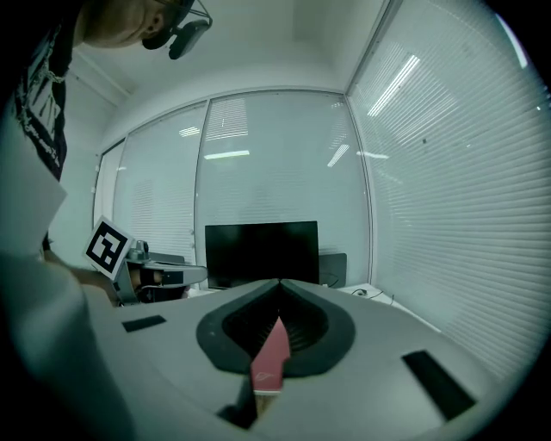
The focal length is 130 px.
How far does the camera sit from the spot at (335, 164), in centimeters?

79.7 cm

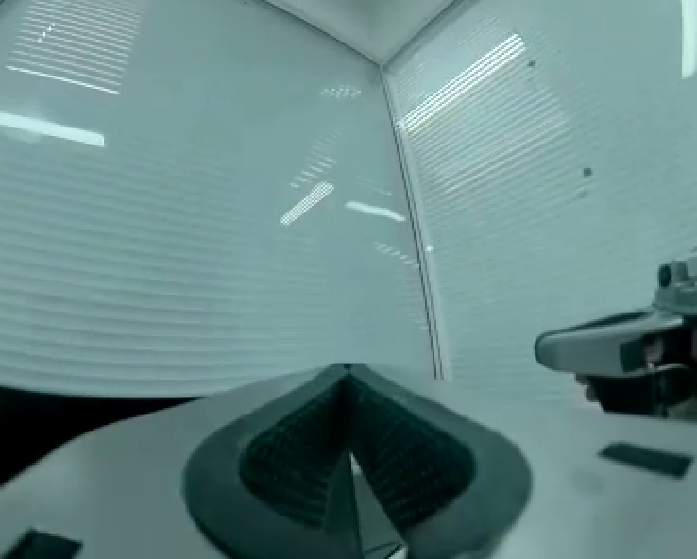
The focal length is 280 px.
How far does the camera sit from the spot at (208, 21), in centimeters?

52.6 cm

